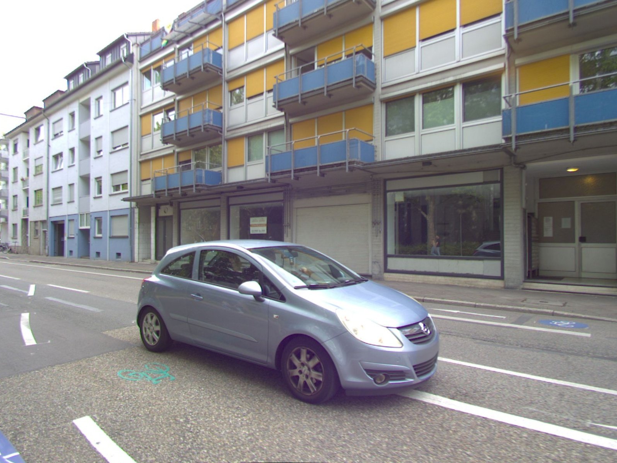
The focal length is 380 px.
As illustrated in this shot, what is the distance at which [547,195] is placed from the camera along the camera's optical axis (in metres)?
12.5

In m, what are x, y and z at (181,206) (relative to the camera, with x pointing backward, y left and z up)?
(-20.21, 6.83, 1.30)

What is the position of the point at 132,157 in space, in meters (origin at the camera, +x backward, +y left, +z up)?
(-23.15, 10.91, 4.43)

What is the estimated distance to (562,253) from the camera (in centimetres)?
1225

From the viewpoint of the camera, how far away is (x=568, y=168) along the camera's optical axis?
11159 mm

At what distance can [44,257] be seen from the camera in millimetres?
32594

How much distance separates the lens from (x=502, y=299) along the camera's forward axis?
30.2ft

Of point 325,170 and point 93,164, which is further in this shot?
point 93,164

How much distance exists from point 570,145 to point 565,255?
155 inches

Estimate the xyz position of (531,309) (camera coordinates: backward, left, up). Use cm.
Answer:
(-842, -469, -159)

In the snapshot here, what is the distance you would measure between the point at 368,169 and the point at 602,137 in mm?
5943

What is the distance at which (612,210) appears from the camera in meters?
11.6

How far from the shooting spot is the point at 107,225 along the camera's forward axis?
990 inches

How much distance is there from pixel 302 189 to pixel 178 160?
29.4ft

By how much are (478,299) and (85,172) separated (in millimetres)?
28183

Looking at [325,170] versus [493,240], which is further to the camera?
[493,240]

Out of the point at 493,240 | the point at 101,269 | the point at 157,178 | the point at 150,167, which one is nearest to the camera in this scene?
the point at 157,178

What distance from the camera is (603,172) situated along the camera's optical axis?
38.4ft

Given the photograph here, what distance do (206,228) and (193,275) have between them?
17.8 metres

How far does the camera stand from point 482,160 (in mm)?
11261

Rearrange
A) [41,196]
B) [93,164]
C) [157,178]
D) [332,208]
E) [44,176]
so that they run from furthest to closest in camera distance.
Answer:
[41,196]
[44,176]
[93,164]
[157,178]
[332,208]

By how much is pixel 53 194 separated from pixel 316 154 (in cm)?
2904
